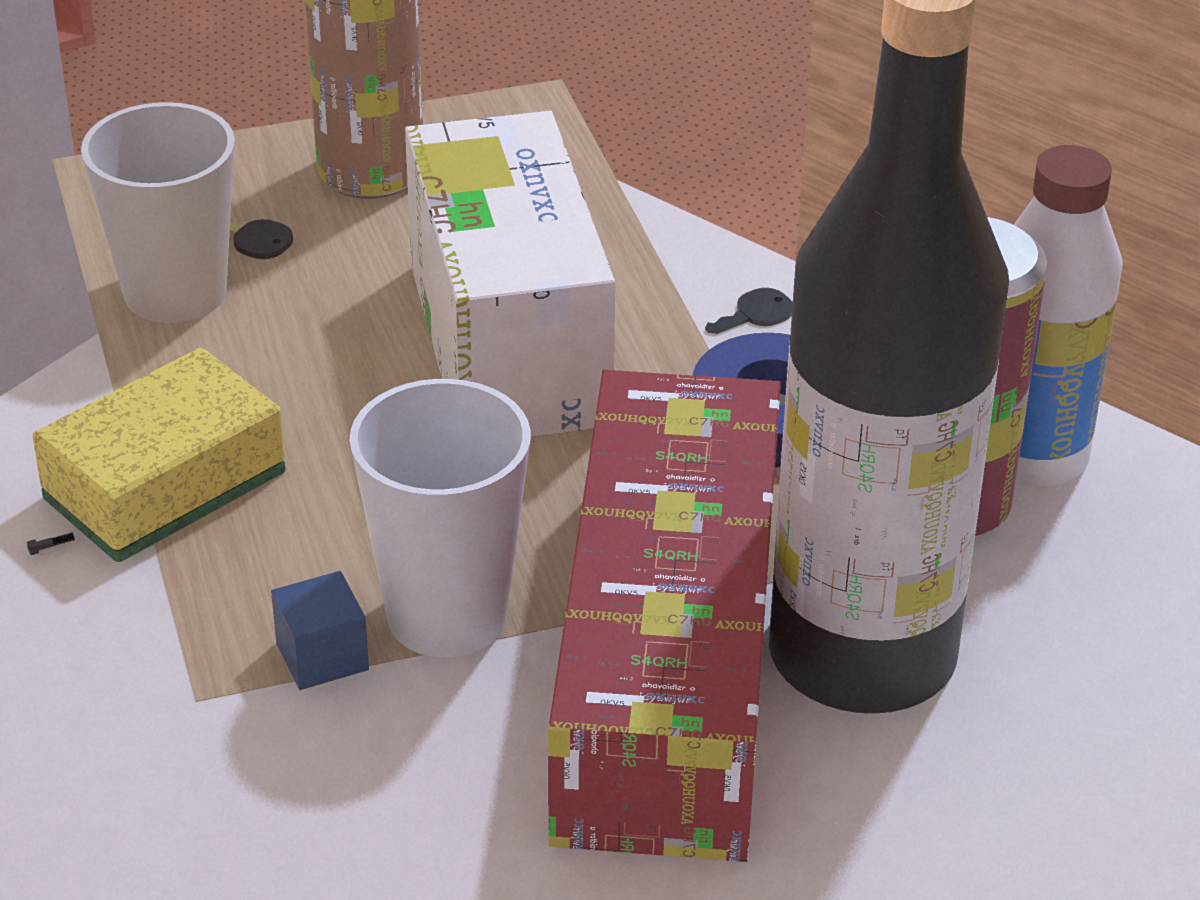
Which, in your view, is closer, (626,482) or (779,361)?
(626,482)

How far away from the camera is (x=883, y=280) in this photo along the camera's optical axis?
91.0 centimetres

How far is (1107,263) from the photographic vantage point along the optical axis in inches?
42.31

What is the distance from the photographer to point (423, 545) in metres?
1.007

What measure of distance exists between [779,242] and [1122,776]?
1.639 m

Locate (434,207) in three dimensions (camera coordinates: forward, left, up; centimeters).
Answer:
(115.3, 7.2, 10.5)

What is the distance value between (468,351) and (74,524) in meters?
0.180

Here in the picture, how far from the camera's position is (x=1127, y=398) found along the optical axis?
165.3 centimetres

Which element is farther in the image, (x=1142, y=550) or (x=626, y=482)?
(x=1142, y=550)

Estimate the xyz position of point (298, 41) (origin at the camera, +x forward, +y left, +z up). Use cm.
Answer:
(289.3, 32.9, 44.6)

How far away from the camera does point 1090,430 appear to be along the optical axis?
1.132 metres

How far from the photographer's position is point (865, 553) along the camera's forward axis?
3.218 ft

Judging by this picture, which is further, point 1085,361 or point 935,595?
point 1085,361

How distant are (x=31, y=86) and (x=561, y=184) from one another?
533mm

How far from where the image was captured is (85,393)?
118.1cm

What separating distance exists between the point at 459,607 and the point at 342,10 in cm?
33.3

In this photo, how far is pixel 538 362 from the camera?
3.717 feet
